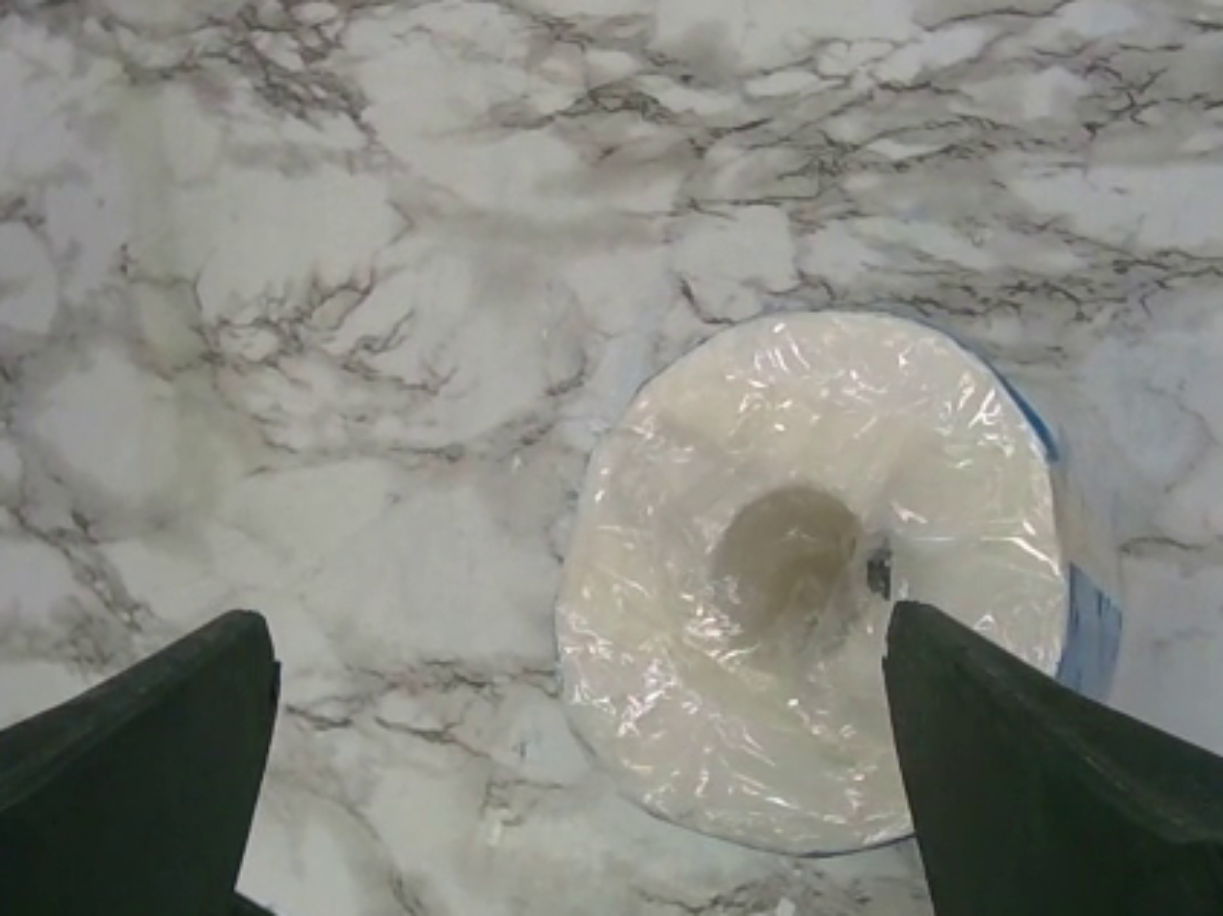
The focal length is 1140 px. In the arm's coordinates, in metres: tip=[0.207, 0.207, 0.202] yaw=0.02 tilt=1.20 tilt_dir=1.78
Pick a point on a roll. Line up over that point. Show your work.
Roll: at (828, 466)
Going straight down, the gripper lands at: (780, 691)
Offset right in the image ≈ 0.013 m
Offset up in the image ≈ 0.044 m
Image right, in the arm's axes = (cos(yaw), sin(yaw)) = (cos(0.02), sin(0.02)) = (1.000, 0.020)
Image up, in the arm's axes = (-sin(yaw), cos(yaw)) = (-0.020, 1.000)
Move = offset right * image right + offset up * image up = 0.013 * (1.000, 0.020) + 0.044 * (-0.020, 1.000) = (0.012, 0.044) m
Goal = tip + move = (0.207, 0.207) + (0.012, 0.044) = (0.219, 0.251) m
Distance to move = sqrt(0.012^2 + 0.044^2) = 0.046 m
Lined up already (within 0.02 m)? 0.046 >= 0.02, so no
